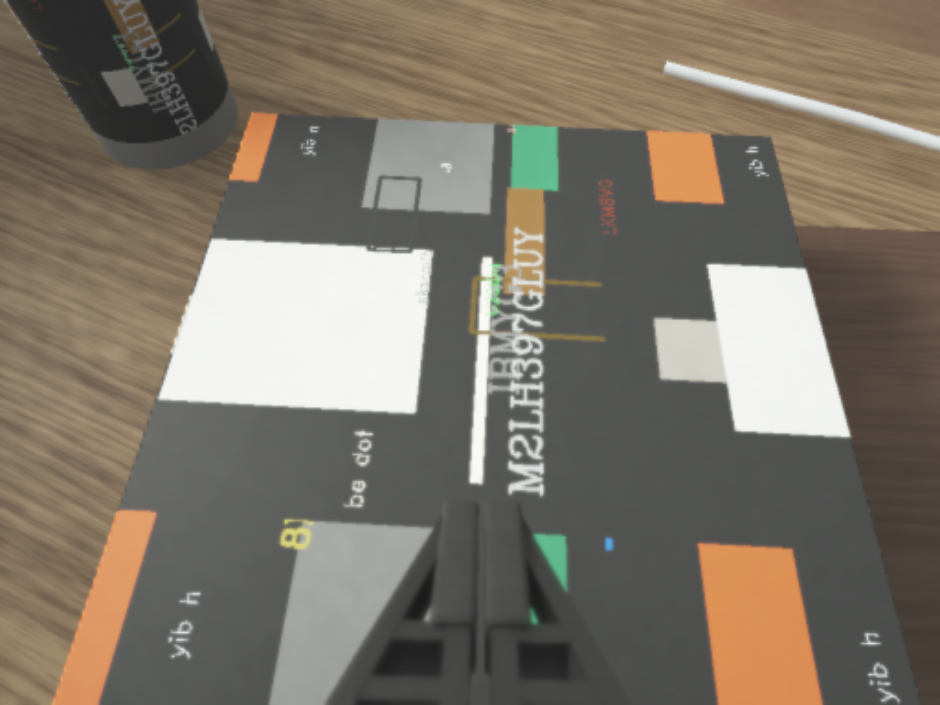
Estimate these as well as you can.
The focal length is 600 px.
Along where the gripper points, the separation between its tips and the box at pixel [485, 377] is 7.3 centimeters.
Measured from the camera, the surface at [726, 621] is 13.7 centimeters away.
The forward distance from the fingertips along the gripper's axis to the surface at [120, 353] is 12.5 centimeters.
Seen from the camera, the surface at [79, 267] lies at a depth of 24.1 centimeters.
